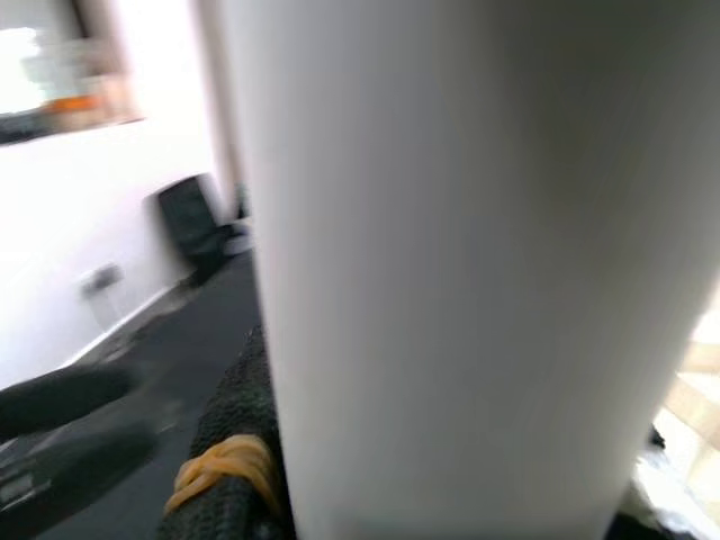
The depth of the spot at column 546, row 83 is two inches.
The estimated distance from the spot at column 281, row 478 to the spot at column 379, row 174 is two inches.
Relative to the camera, the spot at column 359, row 518 sits at a depth of three inches.
From the lens, the spot at column 441, row 466 is about two inches away.
